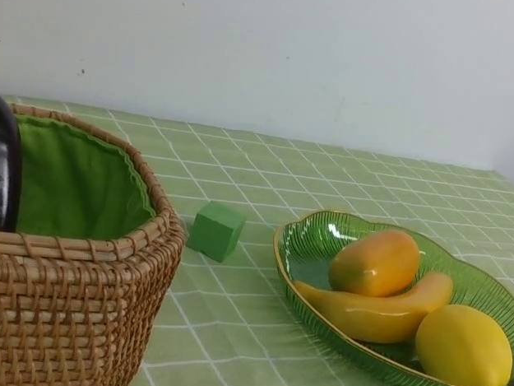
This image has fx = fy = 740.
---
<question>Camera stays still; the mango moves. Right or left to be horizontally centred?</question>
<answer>Left</answer>
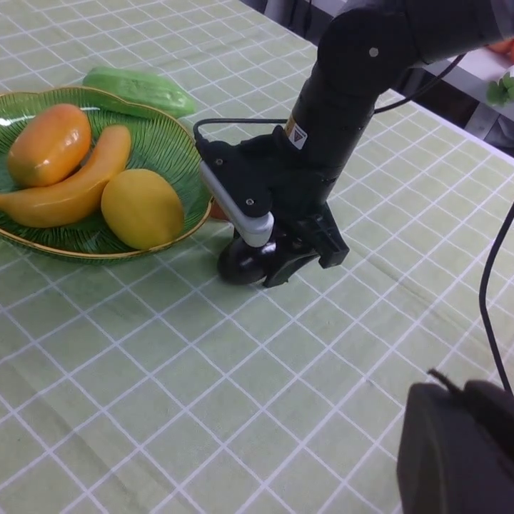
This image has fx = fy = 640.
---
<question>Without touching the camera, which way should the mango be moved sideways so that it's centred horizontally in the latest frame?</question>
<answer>Right</answer>
